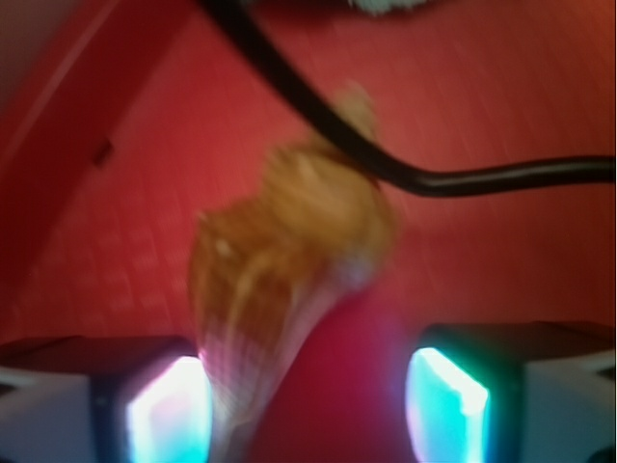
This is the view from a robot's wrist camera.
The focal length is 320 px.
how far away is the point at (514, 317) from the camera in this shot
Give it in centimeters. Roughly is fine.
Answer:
About 8 centimeters.
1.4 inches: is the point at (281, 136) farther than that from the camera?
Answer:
Yes.
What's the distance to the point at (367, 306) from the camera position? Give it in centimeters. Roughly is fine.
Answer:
About 8 centimeters.
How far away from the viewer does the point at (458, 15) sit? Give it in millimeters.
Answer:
About 86 millimeters.
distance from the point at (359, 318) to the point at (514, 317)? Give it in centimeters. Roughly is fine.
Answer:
About 4 centimeters.
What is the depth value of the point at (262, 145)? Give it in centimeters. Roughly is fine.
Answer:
About 9 centimeters.
